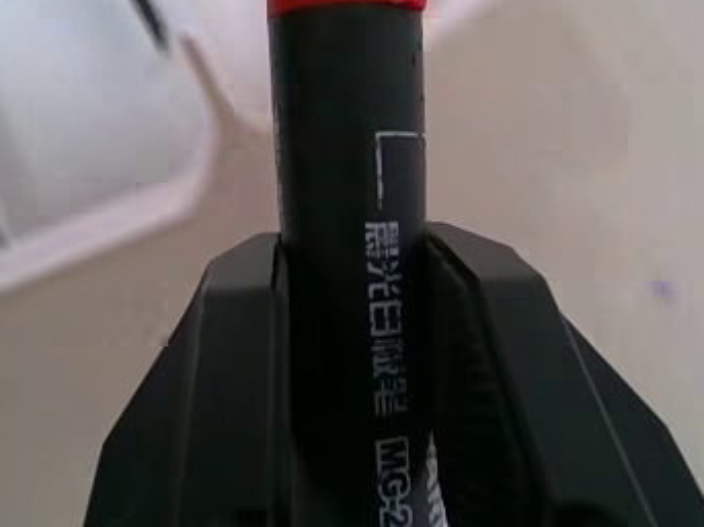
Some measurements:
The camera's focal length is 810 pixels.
**From this vantage point, how far off is the point at (399, 263)?**
88 mm.

**Depth reading at the point at (401, 238)?**
89 mm.

**Report the depth value at the point at (413, 489).**
89 mm.

**For this image, determine the depth of the point at (259, 415).**
64 mm.

